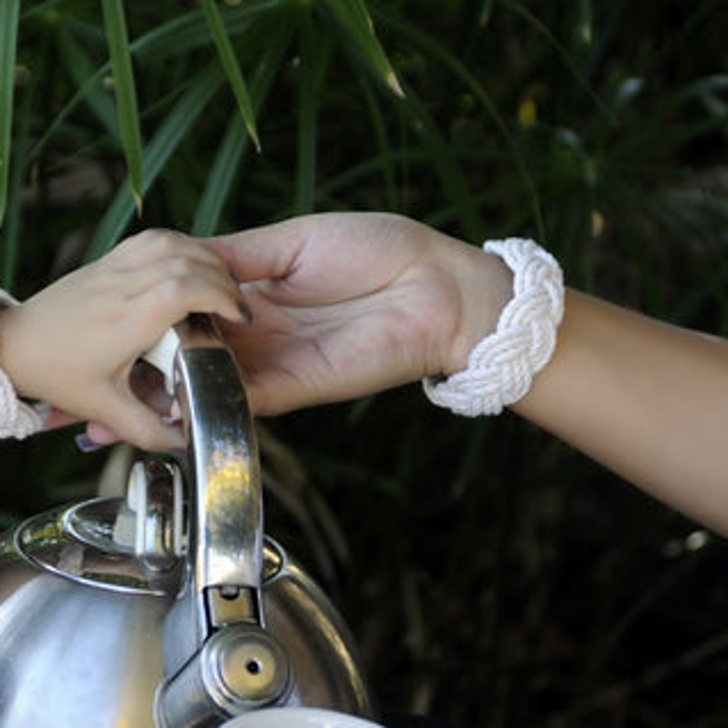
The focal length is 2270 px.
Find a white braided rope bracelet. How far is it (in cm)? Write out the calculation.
Location: (510, 338)
Endpoints: (468, 416), (548, 254)
Apparent span = √((548 − 468)² + (416 − 254)²) = 181 px
Actual span ≈ 7.5 cm
Distance from the camera = focal length × actual span / apparent span = 2270 × 7.5 / 181 = 94.1 cm
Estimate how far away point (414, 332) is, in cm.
95.0
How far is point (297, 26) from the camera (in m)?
1.174
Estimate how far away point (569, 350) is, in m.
0.965
